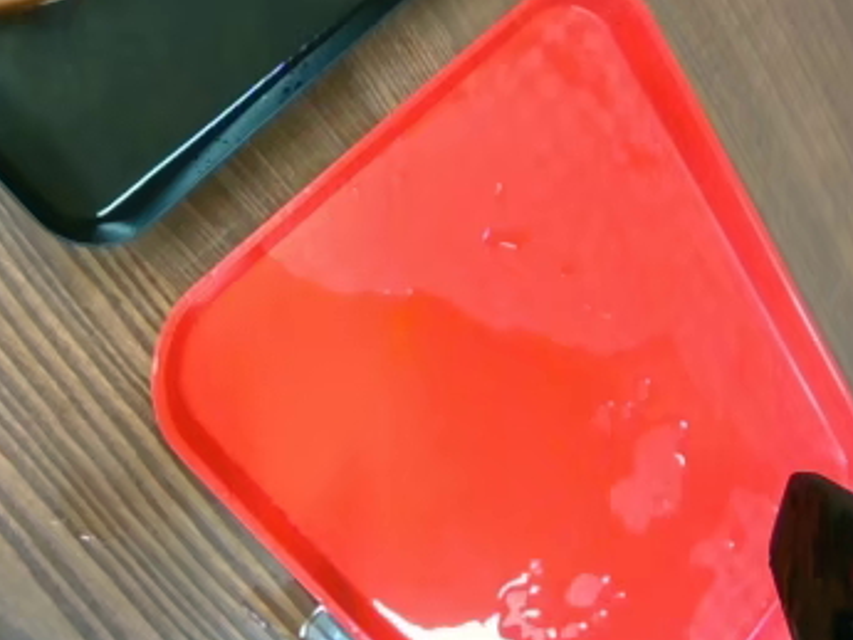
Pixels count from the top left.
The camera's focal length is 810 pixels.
From the fingertips, the distance to the tray at pixel 503,394 comes to 30.4 cm.
